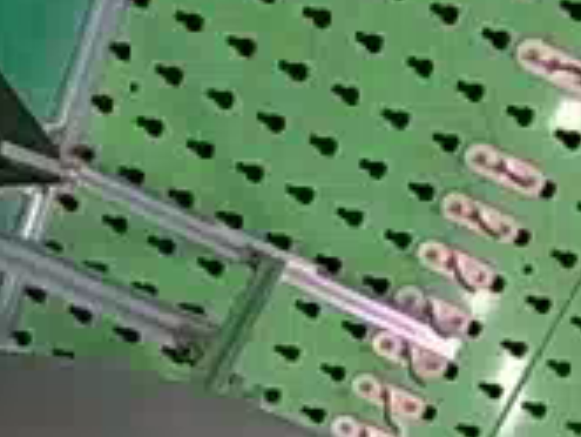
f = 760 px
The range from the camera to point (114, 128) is 716 mm.
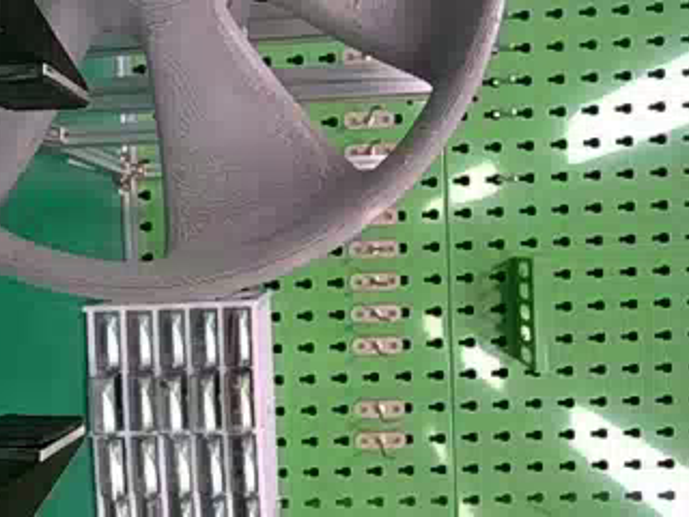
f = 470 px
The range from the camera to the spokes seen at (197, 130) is 182 mm.
